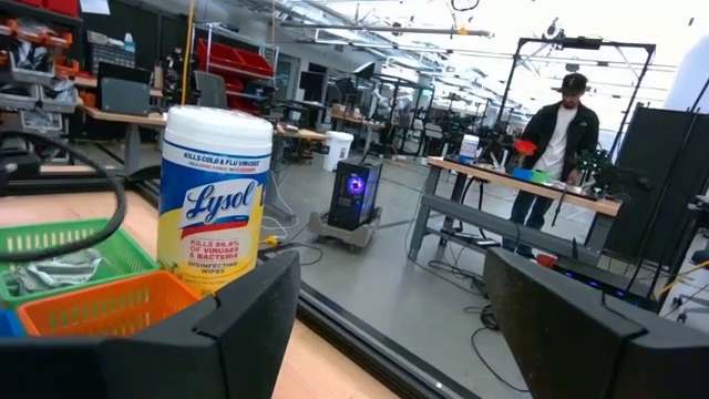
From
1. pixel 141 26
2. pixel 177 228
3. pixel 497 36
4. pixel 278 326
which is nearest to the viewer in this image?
pixel 278 326

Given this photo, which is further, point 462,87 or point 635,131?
point 462,87

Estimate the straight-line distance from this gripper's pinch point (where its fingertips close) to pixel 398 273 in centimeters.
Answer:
248.8

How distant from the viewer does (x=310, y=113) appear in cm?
466.8

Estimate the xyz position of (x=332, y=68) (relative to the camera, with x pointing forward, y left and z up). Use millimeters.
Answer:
(5244, 346, 1943)

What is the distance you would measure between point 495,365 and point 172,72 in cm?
385.6

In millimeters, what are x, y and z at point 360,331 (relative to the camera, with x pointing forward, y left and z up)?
(394, -4, -144)

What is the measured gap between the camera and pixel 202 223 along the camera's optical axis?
0.346 meters

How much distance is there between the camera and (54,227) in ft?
1.316

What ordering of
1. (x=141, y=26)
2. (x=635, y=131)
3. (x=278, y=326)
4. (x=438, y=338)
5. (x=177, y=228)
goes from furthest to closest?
(x=141, y=26) > (x=635, y=131) > (x=438, y=338) > (x=177, y=228) > (x=278, y=326)

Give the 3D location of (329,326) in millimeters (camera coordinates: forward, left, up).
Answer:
(401, 30, -140)

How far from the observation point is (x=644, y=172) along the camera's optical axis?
2347 millimetres

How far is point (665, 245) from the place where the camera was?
2266mm

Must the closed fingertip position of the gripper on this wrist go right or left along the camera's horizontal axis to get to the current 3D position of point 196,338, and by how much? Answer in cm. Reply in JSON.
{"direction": "left", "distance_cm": 3.6}

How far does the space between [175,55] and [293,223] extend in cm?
231.0

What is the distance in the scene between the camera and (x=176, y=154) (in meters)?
0.327

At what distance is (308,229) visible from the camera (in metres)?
2.886

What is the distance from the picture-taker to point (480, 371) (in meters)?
1.705

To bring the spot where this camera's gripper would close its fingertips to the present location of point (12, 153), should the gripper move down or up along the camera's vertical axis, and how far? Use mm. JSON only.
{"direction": "up", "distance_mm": 61}

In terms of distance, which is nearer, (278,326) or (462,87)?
(278,326)

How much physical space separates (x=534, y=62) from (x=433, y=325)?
3068 mm

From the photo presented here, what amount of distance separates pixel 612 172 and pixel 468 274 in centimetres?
116.6

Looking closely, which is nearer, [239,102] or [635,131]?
[635,131]

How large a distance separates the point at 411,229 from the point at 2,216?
3.140 metres

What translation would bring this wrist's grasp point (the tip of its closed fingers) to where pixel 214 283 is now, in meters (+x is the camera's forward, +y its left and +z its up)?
(0.257, 0.156, -0.066)

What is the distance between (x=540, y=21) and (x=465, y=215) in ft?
10.557

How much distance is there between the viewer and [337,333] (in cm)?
39.4
